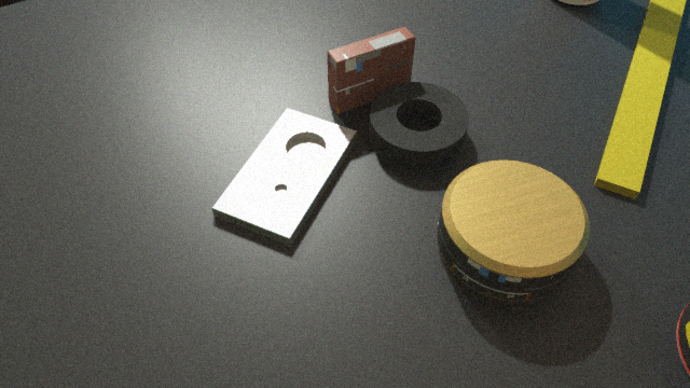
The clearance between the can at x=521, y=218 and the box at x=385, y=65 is 108mm.
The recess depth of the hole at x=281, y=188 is 3mm.
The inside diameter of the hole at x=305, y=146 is 28mm.
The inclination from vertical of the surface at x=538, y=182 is 90°.
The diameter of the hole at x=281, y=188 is 8mm.
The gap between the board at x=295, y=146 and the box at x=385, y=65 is 16mm.
